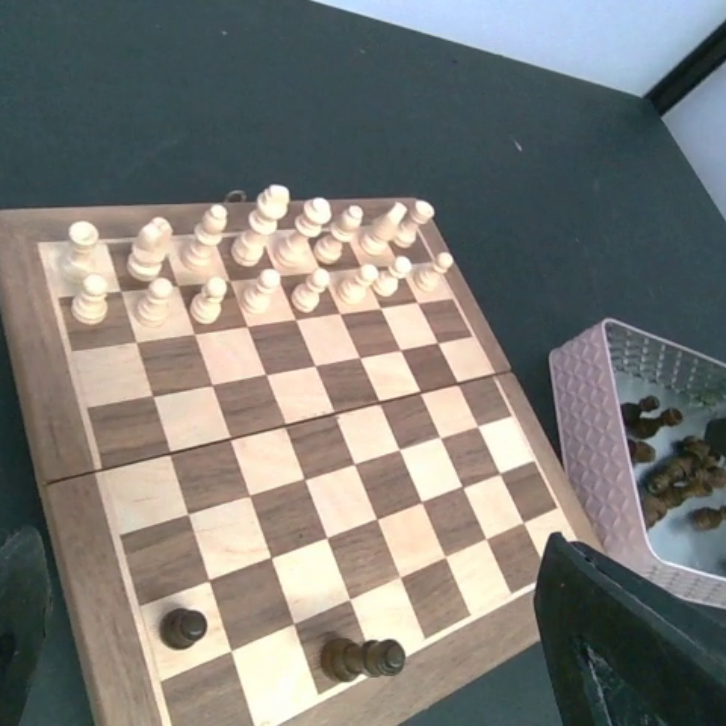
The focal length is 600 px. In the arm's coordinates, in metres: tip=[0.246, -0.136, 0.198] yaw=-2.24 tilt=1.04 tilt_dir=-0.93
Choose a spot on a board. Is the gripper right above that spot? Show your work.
Board: at (304, 477)
Going straight down, the gripper lands at: (121, 655)
Offset right in the image ≈ 0.075 m
Offset up in the image ≈ 0.084 m
Image right, in the arm's axes = (cos(yaw), sin(yaw)) = (cos(-2.24), sin(-2.24)) = (-0.620, -0.784)
Image up, in the arm's axes = (-sin(yaw), cos(yaw)) = (0.784, -0.620)
Move = offset right * image right + offset up * image up = 0.075 * (-0.620, -0.784) + 0.084 * (0.784, -0.620) = (0.019, -0.111) m
New position = tip + move = (0.246, -0.136) + (0.019, -0.111) = (0.265, -0.247) m
Length of the move = sqrt(0.019^2 + (-0.111)^2) = 0.113 m
Lined up (within 0.02 m)? 0.113 >= 0.02, so no
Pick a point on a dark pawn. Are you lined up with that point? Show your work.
Dark pawn: at (183, 626)
Going straight down, the gripper lands at: (121, 655)
Offset right in the image ≈ 0.017 m
Offset up in the image ≈ 0.009 m
Image right, in the arm's axes = (cos(yaw), sin(yaw)) = (cos(-2.24), sin(-2.24)) = (-0.620, -0.784)
Image up, in the arm's axes = (-sin(yaw), cos(yaw)) = (0.784, -0.620)
Move = offset right * image right + offset up * image up = 0.017 * (-0.620, -0.784) + 0.009 * (0.784, -0.620) = (-0.003, -0.019) m
New position = tip + move = (0.246, -0.136) + (-0.003, -0.019) = (0.243, -0.155) m
Length of the move = sqrt((-0.003)^2 + (-0.019)^2) = 0.019 m
Lined up (within 0.02 m)? 0.019 < 0.02, so yes
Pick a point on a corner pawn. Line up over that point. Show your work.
Corner pawn: at (88, 306)
Going straight down, the gripper lands at: (121, 655)
Offset right in the image ≈ -0.041 m
Offset up in the image ≈ 0.145 m
Image right, in the arm's axes = (cos(yaw), sin(yaw)) = (cos(-2.24), sin(-2.24)) = (-0.620, -0.784)
Image up, in the arm's axes = (-sin(yaw), cos(yaw)) = (0.784, -0.620)
Move = offset right * image right + offset up * image up = -0.041 * (-0.620, -0.784) + 0.145 * (0.784, -0.620) = (0.139, -0.058) m
New position = tip + move = (0.246, -0.136) + (0.139, -0.058) = (0.385, -0.194) m
Length of the move = sqrt(0.139^2 + (-0.058)^2) = 0.151 m
Already lined up (within 0.02 m)? 0.151 >= 0.02, so no
